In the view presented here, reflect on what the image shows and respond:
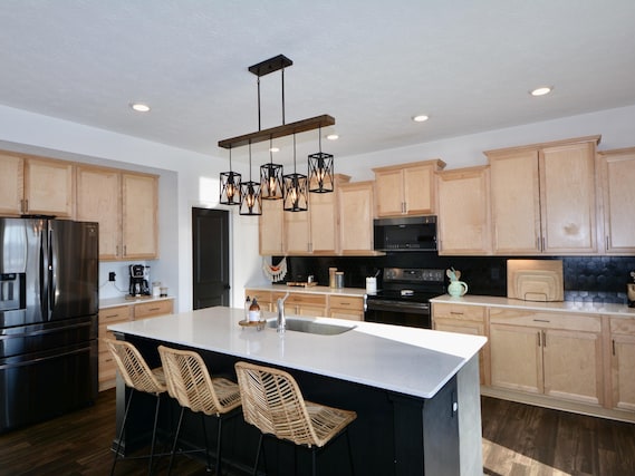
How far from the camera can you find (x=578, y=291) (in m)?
3.71

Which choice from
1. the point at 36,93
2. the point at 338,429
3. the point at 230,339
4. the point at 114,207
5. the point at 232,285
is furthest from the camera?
the point at 232,285

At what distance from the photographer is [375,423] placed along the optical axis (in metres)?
1.97

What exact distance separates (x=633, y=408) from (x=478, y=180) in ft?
7.49

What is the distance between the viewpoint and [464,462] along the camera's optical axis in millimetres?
2087

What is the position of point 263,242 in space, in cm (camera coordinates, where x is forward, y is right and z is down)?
(568, -79, 7)

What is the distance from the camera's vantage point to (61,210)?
3.81m

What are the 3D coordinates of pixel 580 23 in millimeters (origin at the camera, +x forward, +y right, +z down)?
(2126, 1427, -1162)

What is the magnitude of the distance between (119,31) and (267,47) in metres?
0.81

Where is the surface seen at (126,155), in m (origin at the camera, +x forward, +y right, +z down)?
(4.04, -2.00, -0.86)

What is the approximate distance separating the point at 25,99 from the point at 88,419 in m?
2.68

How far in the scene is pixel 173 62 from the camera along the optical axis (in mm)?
2480

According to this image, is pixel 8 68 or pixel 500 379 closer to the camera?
pixel 8 68

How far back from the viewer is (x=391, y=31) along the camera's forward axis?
218cm

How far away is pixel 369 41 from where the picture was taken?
89.9 inches

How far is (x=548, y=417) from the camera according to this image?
3264 mm

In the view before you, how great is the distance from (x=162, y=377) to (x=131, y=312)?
198cm

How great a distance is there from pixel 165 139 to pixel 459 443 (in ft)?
12.8

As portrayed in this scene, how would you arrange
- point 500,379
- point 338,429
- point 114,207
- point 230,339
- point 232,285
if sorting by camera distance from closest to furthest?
point 338,429 → point 230,339 → point 500,379 → point 114,207 → point 232,285

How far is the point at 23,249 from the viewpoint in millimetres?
3168

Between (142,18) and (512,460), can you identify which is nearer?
(142,18)

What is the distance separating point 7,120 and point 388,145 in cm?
373

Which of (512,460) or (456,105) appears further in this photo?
(456,105)
